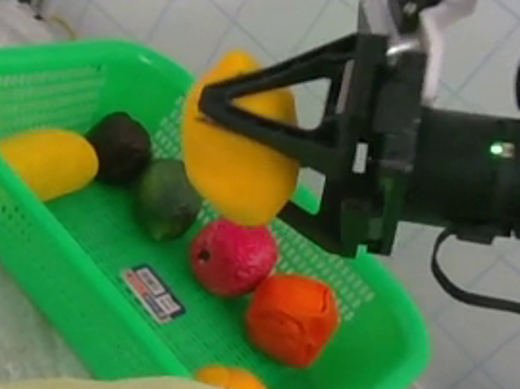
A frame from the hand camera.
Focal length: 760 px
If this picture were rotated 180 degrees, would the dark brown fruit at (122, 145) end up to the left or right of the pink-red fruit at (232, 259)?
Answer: Right
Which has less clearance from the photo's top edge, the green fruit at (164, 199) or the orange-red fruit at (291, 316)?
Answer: The green fruit
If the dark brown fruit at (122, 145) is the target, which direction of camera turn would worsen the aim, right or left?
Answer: Right
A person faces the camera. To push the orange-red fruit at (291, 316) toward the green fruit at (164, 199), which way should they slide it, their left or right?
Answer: Right
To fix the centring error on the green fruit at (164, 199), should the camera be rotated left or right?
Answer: Left
